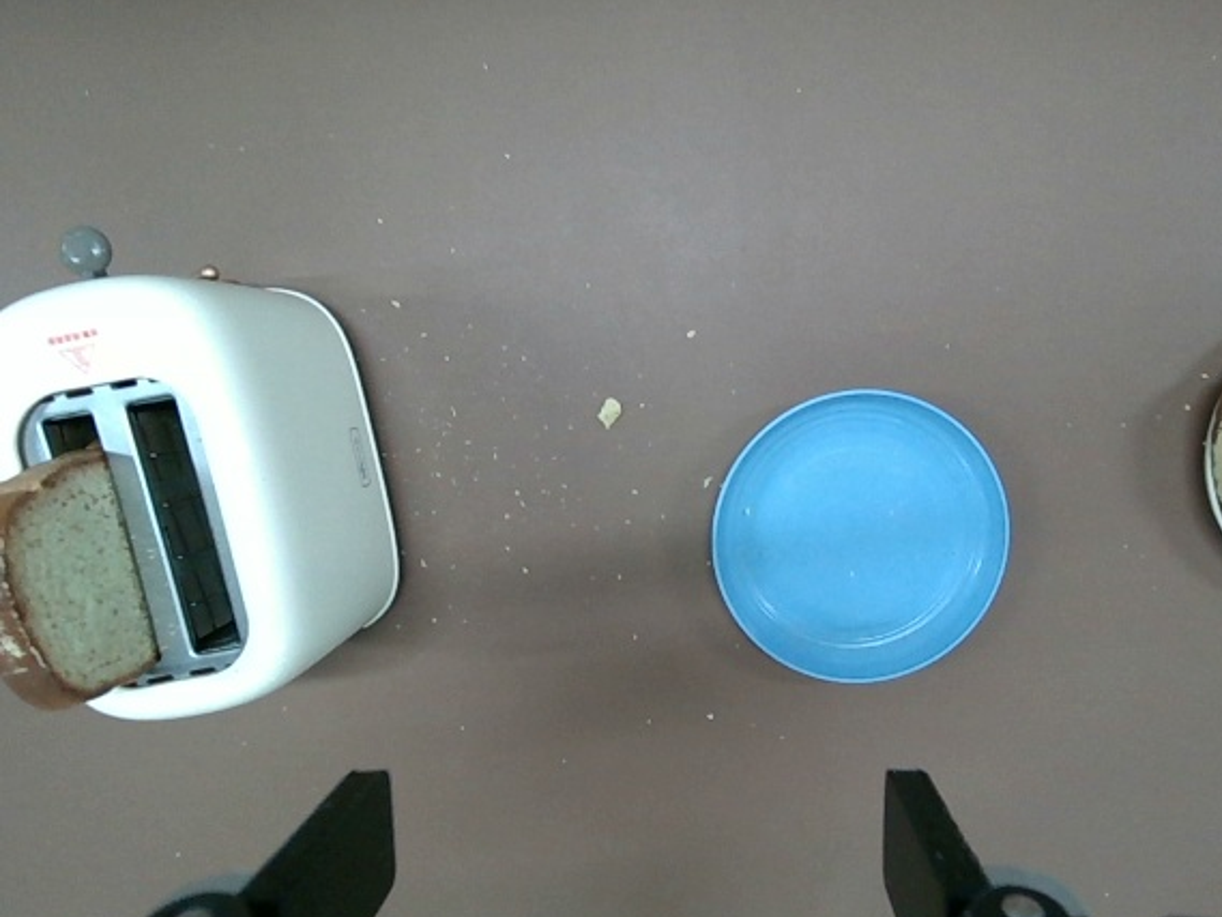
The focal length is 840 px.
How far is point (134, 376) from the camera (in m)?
0.394
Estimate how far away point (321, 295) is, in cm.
54.7
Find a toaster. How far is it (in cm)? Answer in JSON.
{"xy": [217, 389], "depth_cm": 39.7}
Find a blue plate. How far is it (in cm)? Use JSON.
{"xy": [862, 533], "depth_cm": 56.9}
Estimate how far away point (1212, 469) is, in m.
0.551
